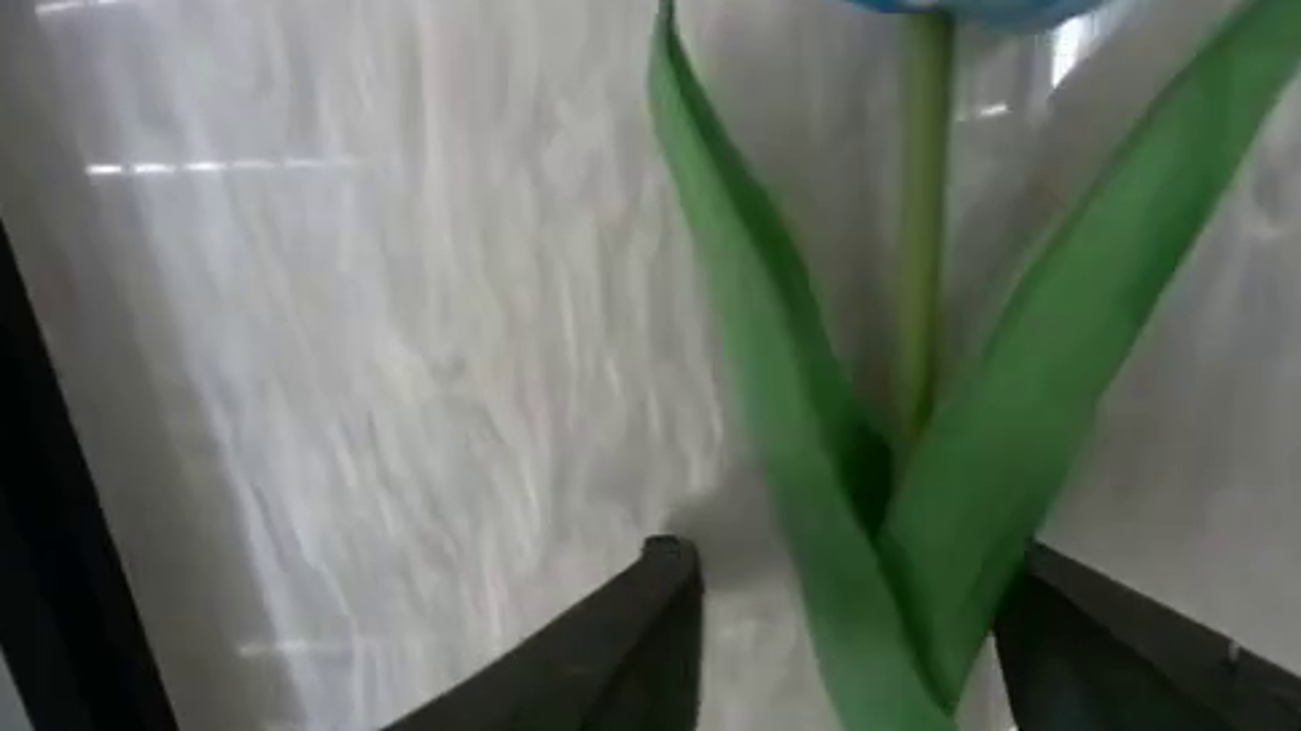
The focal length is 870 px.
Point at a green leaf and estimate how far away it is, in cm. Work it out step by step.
Location: (1009, 428)
Edge pixels: (1042, 250), (1150, 311)
Apparent span = √((1150 − 1042)² + (311 − 250)²) = 124 px
Physical span ≈ 1.2 cm
Distance from the camera = focal length × physical span / apparent span = 870 × 1.2 / 124 = 8.4 cm
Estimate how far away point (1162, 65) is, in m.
0.087
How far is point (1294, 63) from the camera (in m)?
0.083
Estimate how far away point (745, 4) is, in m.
0.086
